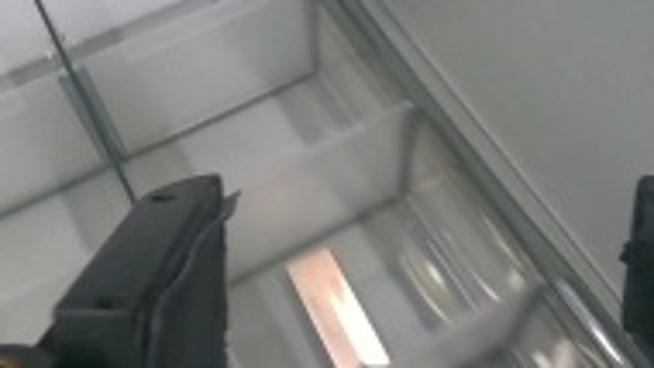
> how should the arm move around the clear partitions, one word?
Gently
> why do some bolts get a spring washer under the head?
It's meant to keep tension on the joint so the bolt is less likely to work loose.
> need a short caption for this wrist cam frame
Gripper over a clear divided container
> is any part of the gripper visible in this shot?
Yes, dark fingers at the edges
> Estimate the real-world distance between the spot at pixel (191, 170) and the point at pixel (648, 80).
13.6 centimeters.
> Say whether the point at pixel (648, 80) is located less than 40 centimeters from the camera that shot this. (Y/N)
Y.
